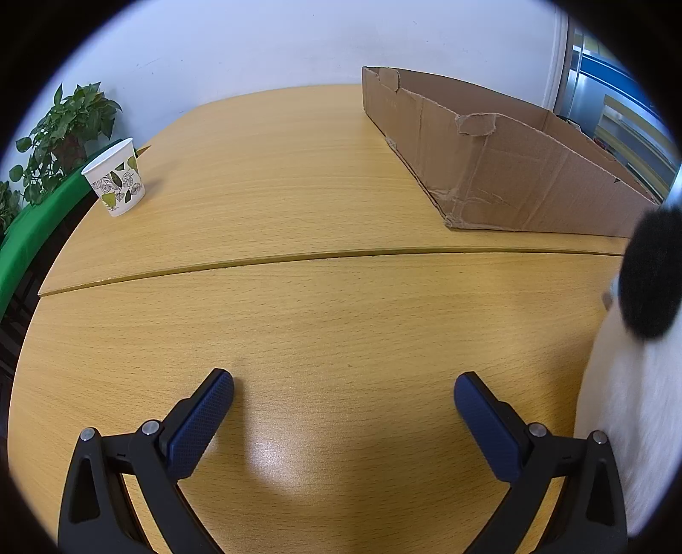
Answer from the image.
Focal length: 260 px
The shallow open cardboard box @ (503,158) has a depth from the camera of 13.7 cm.
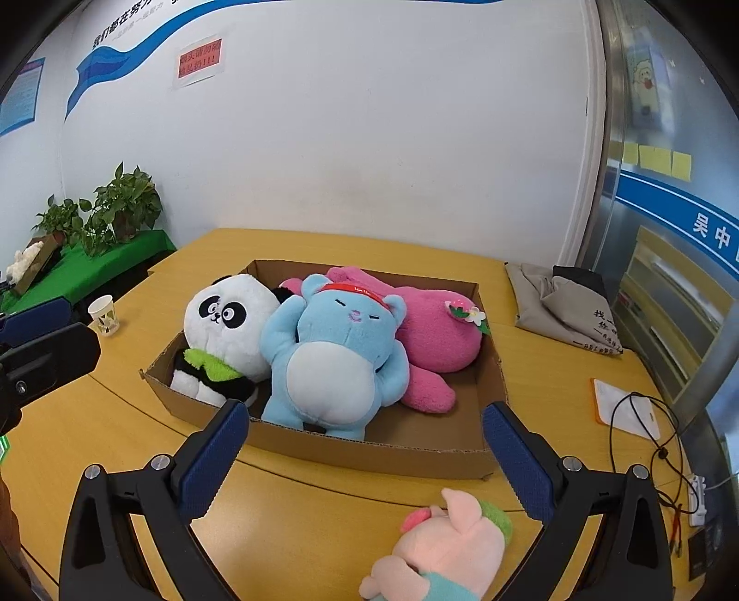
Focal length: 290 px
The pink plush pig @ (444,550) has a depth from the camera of 15.5 cm.
